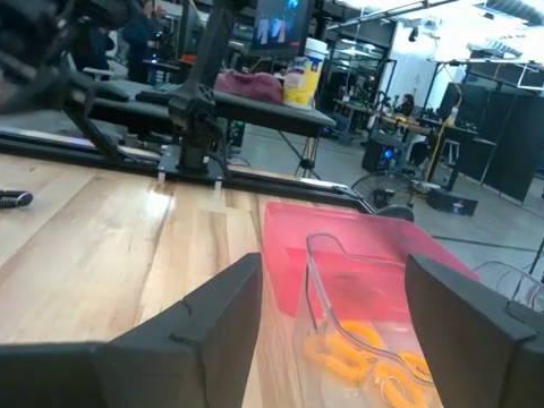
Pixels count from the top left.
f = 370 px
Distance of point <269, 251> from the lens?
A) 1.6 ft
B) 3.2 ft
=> A) 1.6 ft
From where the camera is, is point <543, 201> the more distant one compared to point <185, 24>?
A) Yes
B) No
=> A) Yes
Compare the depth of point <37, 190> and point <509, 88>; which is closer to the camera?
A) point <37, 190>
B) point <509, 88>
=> A) point <37, 190>
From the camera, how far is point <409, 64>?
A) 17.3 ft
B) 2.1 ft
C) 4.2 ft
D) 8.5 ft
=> A) 17.3 ft
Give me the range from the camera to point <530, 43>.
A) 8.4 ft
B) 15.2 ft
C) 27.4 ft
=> B) 15.2 ft
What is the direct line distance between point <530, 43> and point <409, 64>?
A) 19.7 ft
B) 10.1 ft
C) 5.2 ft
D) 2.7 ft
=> C) 5.2 ft
